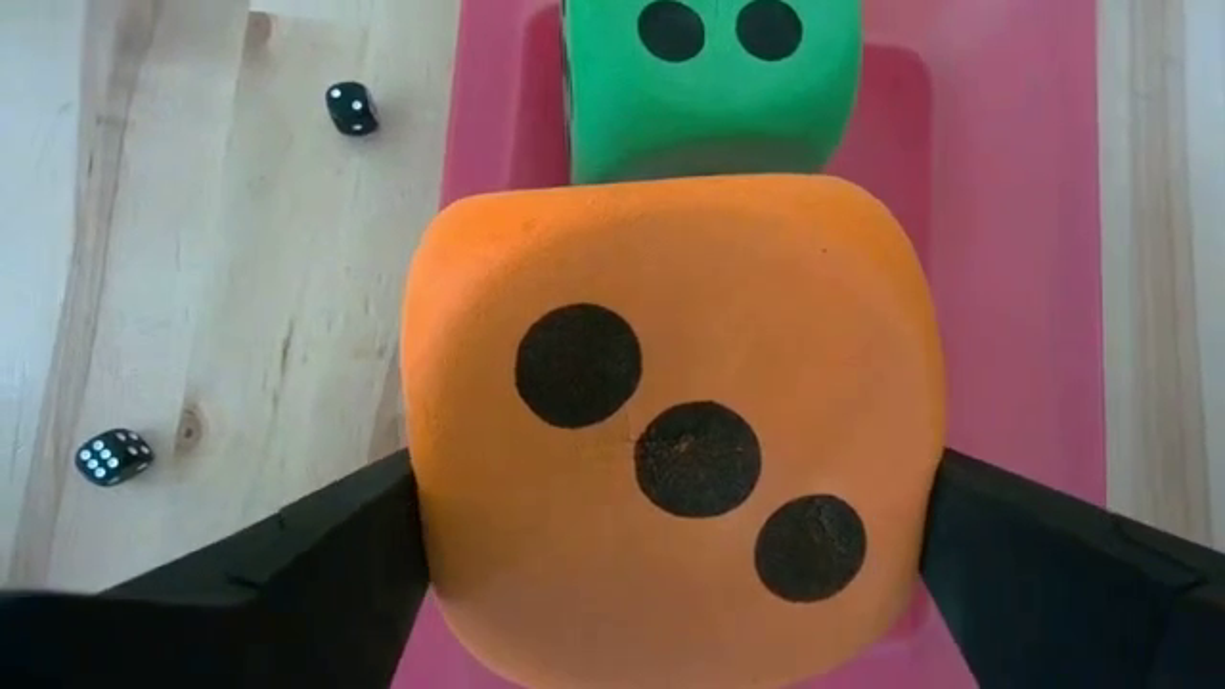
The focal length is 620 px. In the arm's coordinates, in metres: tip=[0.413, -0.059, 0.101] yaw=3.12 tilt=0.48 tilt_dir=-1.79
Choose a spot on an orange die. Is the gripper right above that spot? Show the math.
Orange die: at (670, 431)
Spot straight below the gripper: (675, 458)
Error right in the picture ≈ -0.006 m
Error up in the picture ≈ 0.005 m
Picture right, in the arm's axes = (cos(yaw), sin(yaw)) = (cos(3.12), sin(3.12)) = (-1.000, 0.022)
Picture up, in the arm's axes = (-sin(yaw), cos(yaw)) = (-0.022, -1.000)
Move = error right × picture right + error up × picture up = -0.006 × (-1.000, 0.022) + 0.005 × (-0.022, -1.000) = (0.006, -0.005) m
Goal = tip + move = (0.413, -0.059) + (0.006, -0.005) = (0.419, -0.064) m
Length of the move = √(0.006² + (-0.005)²) = 0.008 m
Lined up (within 0.02 m)? 0.008 < 0.02, so yes
